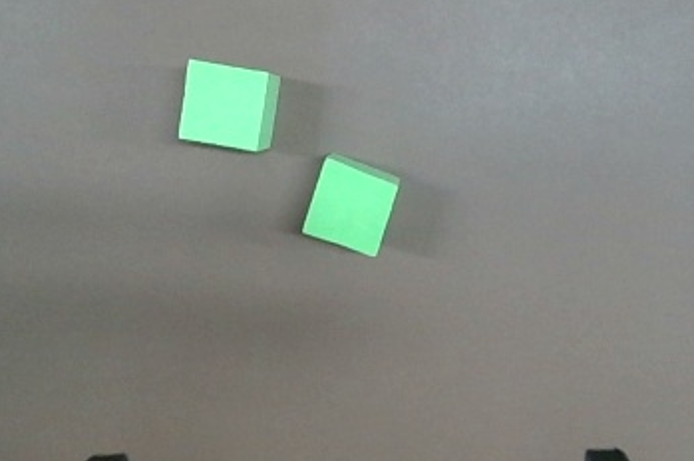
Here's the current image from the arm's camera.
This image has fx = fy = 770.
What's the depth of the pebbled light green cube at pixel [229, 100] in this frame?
22.6 inches
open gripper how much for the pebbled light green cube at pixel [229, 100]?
2.7 inches
